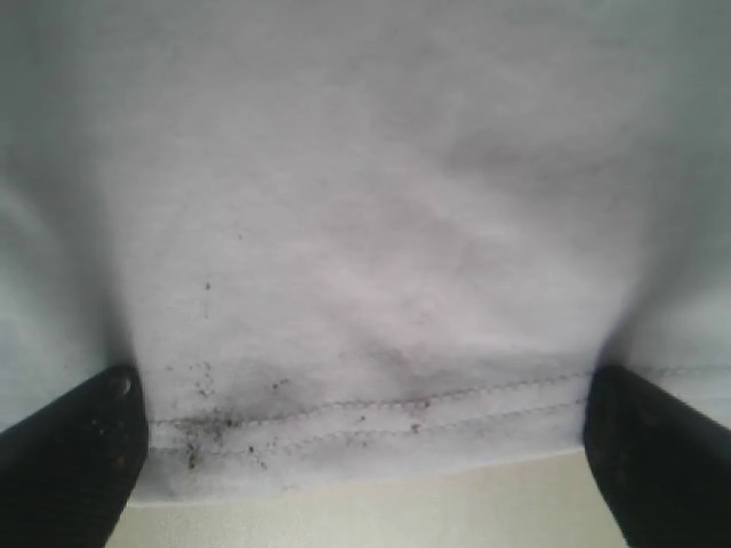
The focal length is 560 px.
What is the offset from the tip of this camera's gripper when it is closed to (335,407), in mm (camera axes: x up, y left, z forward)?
(-1, 8, 4)

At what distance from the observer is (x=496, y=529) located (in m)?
0.136

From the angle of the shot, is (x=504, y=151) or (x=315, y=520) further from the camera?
(x=315, y=520)

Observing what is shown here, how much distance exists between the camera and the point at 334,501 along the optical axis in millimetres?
132

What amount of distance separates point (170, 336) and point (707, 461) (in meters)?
0.097

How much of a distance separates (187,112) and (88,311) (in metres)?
0.045

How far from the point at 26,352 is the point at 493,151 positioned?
0.101 metres

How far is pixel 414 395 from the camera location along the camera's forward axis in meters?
0.123

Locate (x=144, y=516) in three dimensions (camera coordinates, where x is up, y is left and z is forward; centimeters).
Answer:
(-6.2, 5.2, 13.4)

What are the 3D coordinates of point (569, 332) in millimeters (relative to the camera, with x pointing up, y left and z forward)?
(-17, -42, 117)

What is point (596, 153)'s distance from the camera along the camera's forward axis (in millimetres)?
105

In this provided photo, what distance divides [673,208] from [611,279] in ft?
0.057

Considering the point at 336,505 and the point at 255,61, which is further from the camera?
the point at 336,505

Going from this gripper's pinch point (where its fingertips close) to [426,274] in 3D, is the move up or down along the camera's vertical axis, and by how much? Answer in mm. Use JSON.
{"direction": "up", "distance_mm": 29}

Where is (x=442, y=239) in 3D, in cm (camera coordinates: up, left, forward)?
(0.2, -1.5, 11.0)

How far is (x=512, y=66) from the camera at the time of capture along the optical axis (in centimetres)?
9.9

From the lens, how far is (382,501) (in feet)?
0.433

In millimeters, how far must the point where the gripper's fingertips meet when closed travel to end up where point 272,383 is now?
22

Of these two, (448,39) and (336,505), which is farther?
(336,505)

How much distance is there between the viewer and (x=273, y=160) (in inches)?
4.14

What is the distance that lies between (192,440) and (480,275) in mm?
73

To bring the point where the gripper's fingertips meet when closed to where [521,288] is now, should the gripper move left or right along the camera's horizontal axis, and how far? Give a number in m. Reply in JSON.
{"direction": "right", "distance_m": 0.030}

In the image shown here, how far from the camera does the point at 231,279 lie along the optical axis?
0.367 ft

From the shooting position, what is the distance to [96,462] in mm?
100

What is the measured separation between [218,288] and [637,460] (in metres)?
0.084
